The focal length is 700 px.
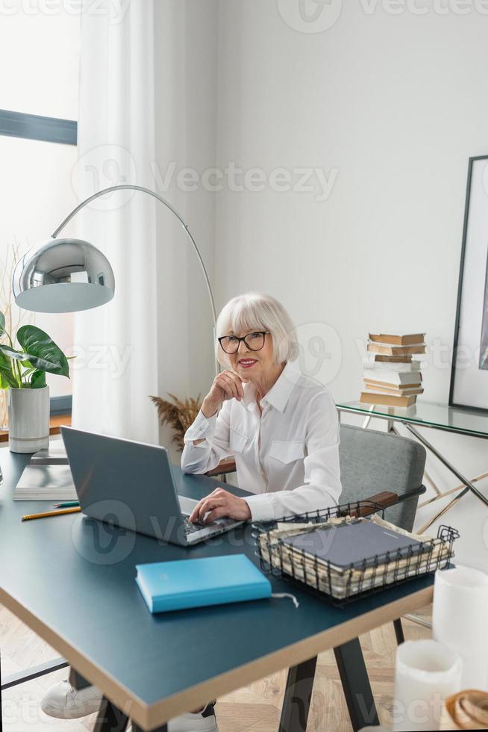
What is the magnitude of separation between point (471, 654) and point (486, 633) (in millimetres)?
37

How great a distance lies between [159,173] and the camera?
3.49 meters

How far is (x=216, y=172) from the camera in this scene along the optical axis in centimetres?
383

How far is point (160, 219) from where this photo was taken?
3.53 metres

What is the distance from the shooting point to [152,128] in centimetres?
334

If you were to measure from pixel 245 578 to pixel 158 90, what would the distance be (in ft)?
9.46

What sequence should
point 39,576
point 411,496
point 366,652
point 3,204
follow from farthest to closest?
point 3,204 > point 366,652 > point 411,496 > point 39,576

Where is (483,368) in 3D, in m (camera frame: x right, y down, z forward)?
(0.92, 0.01, 2.69)

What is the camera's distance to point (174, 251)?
359 cm

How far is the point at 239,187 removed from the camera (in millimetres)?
3697

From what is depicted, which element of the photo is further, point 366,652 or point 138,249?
point 138,249

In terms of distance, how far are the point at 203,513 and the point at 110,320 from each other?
6.49ft

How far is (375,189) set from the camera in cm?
303

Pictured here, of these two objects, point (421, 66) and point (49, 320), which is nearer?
point (421, 66)

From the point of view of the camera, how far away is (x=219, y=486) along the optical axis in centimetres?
186

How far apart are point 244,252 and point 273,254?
22 cm

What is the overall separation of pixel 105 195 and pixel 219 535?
7.31 feet

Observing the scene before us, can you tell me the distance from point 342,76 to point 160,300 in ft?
4.47

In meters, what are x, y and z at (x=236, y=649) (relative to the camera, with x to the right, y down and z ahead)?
(-0.01, 0.39, 0.97)

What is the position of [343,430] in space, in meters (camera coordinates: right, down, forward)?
(0.33, 0.21, 2.33)

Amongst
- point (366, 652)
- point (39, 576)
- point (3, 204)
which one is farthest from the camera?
point (3, 204)

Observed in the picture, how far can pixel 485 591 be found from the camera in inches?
39.4
